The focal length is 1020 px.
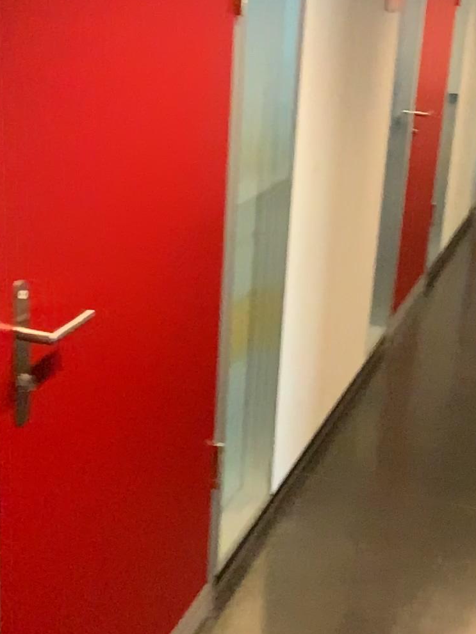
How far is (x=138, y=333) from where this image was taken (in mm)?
1966

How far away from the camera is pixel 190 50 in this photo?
1.98m

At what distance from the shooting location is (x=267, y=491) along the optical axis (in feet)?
10.4

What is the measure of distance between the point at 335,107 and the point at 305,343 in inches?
28.9

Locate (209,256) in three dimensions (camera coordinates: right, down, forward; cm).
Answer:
(-6, -13, 226)

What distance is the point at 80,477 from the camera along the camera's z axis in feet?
5.99

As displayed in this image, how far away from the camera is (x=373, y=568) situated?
2899mm

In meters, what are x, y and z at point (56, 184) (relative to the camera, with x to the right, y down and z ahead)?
(-0.28, -0.20, 1.58)

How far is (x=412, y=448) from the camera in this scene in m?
3.64

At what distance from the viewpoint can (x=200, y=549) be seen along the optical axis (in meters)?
2.53

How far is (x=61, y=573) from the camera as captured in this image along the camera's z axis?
1809 millimetres

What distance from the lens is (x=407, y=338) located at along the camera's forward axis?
15.5 feet

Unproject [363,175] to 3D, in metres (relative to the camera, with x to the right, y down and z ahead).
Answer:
(0.44, -0.50, 3.54)
